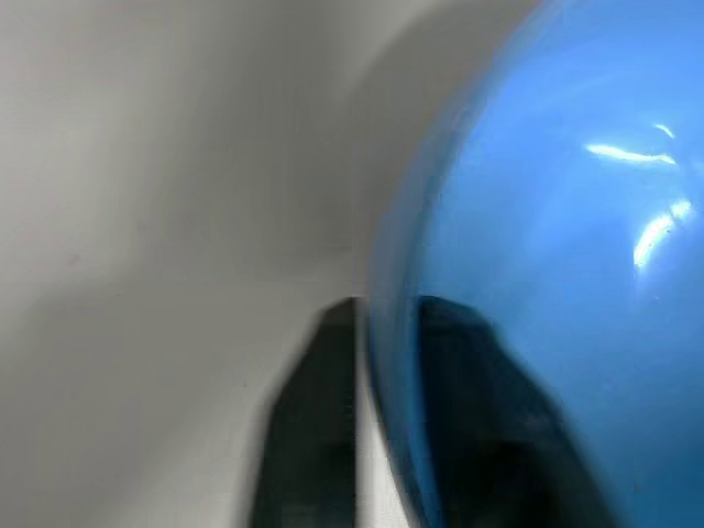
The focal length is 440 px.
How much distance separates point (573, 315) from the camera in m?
0.120

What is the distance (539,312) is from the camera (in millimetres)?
115

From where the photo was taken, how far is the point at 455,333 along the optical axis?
7.5 cm

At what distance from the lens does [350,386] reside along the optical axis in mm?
66

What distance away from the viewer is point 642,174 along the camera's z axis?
0.390 feet

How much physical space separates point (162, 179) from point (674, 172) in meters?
0.140

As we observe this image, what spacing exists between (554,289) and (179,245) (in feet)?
0.334

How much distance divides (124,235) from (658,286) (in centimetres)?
14.9

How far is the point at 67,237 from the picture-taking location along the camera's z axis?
0.107 metres

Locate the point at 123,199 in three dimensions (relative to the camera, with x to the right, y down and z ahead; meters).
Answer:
(-0.057, -0.016, 0.110)

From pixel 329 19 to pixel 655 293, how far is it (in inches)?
4.83

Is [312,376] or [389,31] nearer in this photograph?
[312,376]

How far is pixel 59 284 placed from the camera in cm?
10.8

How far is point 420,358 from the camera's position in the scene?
76mm

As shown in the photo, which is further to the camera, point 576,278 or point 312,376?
point 576,278

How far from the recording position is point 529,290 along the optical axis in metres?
0.114

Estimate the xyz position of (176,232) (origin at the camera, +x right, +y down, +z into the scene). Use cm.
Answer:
(-4.5, -0.8, 11.5)

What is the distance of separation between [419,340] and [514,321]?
0.044m

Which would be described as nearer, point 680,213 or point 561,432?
point 561,432

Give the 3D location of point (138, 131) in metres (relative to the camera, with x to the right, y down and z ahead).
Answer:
(-0.053, -0.034, 0.110)
